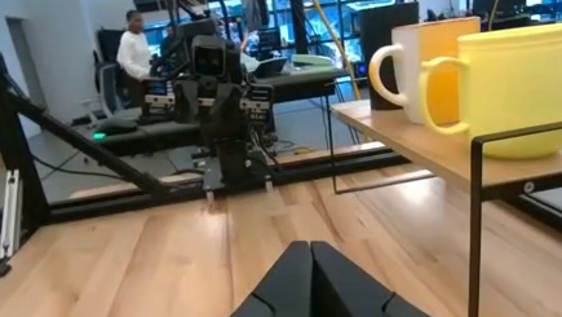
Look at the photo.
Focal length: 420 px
[INFO] depth of the surface at 57,91: 502 centimeters
[INFO] the surface at 29,65 distance to camera: 489 centimeters
[INFO] depth to the surface at 527,287: 40 centimeters
[INFO] the surface at 381,268 to the surface at 500,98 depth separation: 16 centimeters
[INFO] d(the surface at 527,287, the surface at 57,91): 555 centimeters
